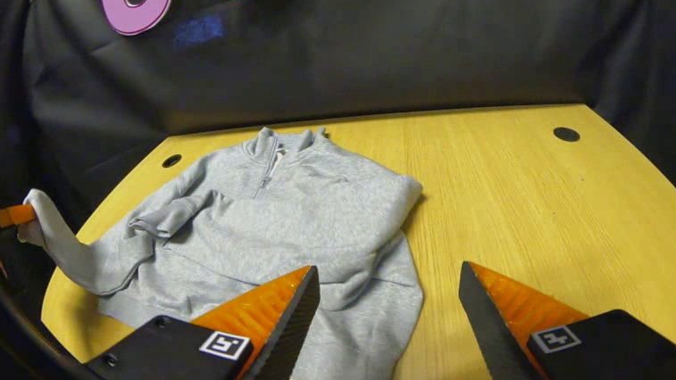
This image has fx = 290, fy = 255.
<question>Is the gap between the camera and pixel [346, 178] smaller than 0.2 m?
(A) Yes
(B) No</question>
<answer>B</answer>
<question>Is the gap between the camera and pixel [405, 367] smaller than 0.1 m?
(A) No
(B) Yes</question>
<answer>A</answer>
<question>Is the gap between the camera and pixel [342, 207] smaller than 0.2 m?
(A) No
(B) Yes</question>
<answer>A</answer>
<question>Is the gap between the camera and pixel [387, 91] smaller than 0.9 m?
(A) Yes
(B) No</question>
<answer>A</answer>
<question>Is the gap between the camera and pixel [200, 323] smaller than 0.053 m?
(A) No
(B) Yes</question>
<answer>A</answer>
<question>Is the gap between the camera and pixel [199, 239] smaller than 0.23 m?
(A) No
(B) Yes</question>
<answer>A</answer>
